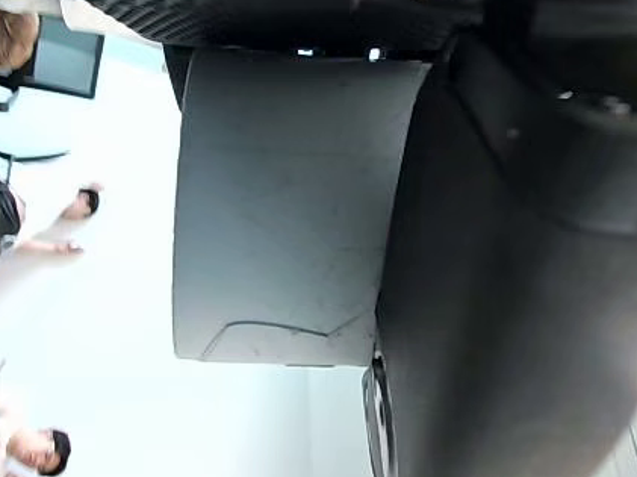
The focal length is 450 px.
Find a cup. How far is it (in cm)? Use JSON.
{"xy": [289, 205], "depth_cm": 7.6}
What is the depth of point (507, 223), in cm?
4.5
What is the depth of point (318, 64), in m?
0.082
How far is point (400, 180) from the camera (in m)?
0.069
